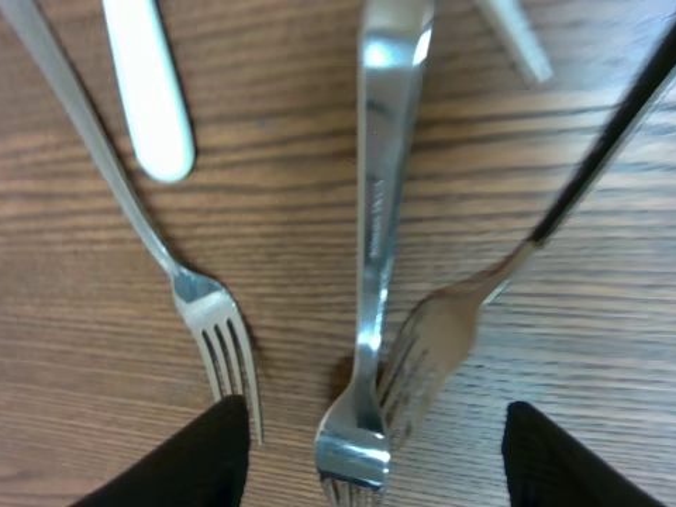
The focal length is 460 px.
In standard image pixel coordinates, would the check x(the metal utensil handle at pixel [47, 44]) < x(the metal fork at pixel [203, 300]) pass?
Yes

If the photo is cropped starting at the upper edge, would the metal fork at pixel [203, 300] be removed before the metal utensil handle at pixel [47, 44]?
No

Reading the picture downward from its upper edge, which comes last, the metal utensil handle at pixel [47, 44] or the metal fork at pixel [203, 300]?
The metal fork

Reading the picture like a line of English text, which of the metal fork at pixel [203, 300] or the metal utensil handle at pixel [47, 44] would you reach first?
The metal utensil handle

